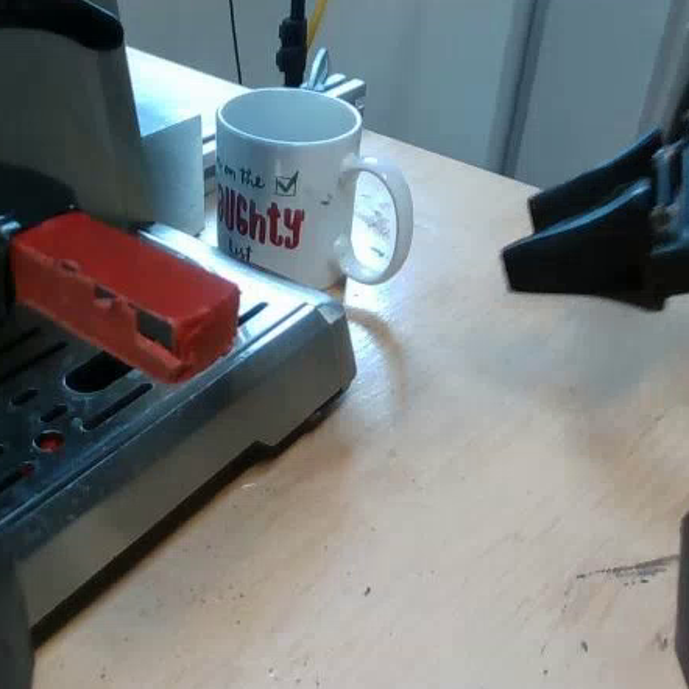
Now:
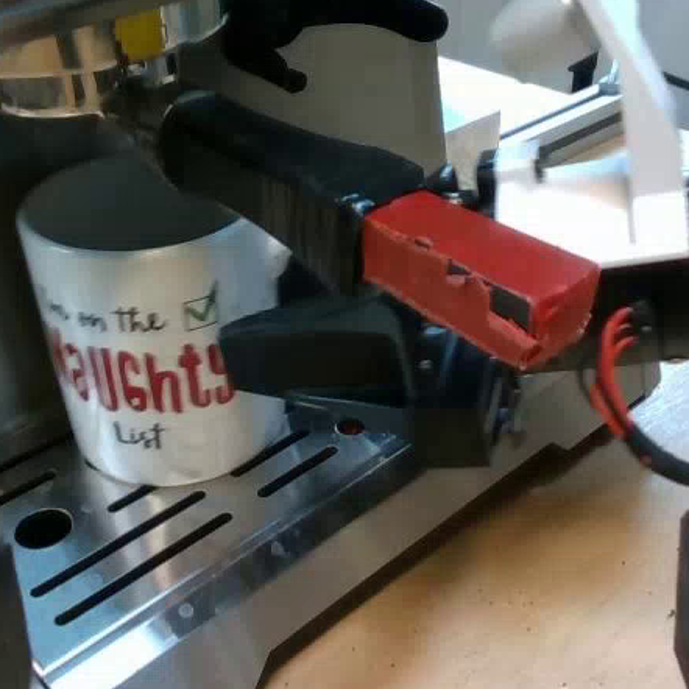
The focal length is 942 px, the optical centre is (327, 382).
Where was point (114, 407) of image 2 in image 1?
out of view
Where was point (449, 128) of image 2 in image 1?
[148, 131]
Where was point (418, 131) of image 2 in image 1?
[112, 136]
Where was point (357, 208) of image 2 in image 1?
[3, 230]
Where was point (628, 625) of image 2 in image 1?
[330, 606]
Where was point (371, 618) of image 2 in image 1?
[82, 631]
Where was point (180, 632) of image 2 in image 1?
out of view
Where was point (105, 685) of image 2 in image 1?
out of view
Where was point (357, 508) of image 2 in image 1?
[58, 524]
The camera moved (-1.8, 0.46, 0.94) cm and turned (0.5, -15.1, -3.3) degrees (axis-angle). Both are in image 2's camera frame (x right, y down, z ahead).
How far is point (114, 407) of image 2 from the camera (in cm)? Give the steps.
In image 1: out of view, so can't triangulate
Depth ≈ 31.0 cm
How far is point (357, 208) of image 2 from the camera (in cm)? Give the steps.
In image 1: (3, 230)
Lens distortion: small
With the camera's turn undone = (3, 230) rotated by (-0.5, 15.1, 3.3) degrees = (272, 236)
Disparity in x = 272 − 357 = -85 px
Pixels from centre = 272 − 327 = -55 px
Depth = (focal length × move right − pixels from centre × move ahead) ÷ disparity = (942 × (-1.8) − (-55) × 0.94) ÷ (-85) = (-1695.6 − (-51.7)) ÷ (-85) = -1643.9 ÷ (-85) = 19.3 cm
